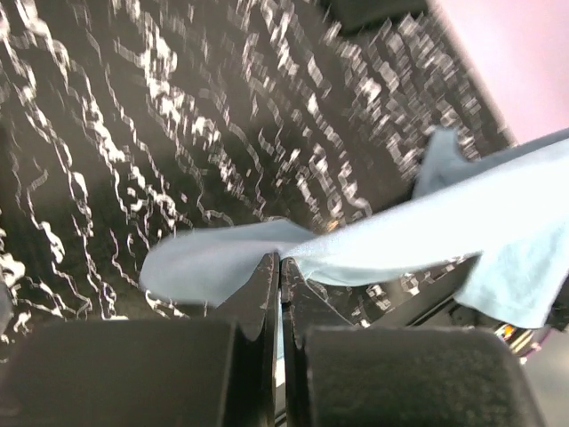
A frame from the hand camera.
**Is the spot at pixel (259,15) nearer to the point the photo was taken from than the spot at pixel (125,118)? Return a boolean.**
false

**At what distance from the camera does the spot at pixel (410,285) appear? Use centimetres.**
56.2 centimeters

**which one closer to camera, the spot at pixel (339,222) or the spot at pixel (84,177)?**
the spot at pixel (84,177)

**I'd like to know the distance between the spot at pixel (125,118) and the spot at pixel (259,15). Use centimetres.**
29.4 centimeters

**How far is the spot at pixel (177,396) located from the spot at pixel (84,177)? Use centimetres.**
48.9 centimeters

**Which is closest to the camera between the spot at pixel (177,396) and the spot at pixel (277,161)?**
the spot at pixel (177,396)

